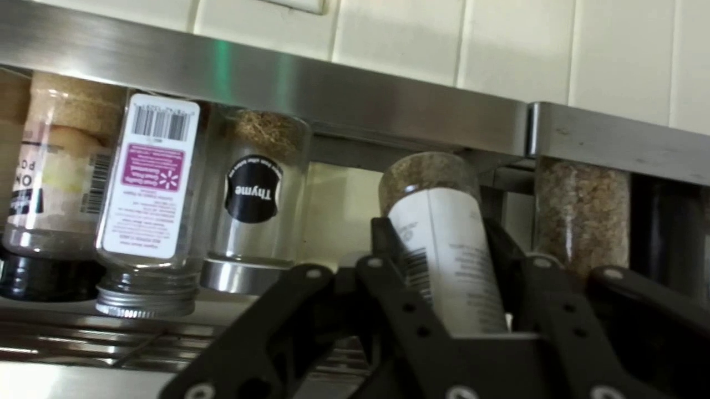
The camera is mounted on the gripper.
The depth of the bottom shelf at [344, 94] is 6.4 inches.
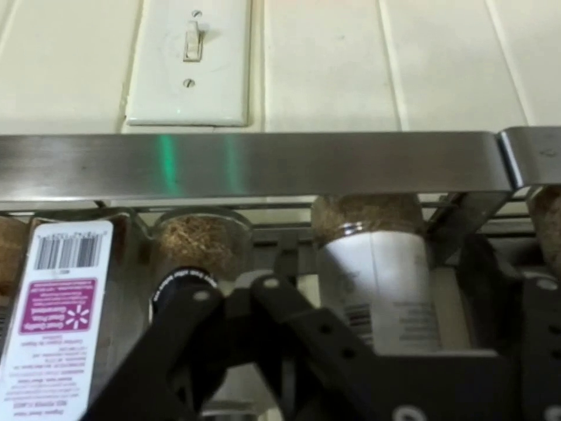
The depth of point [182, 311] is 4.3 inches.
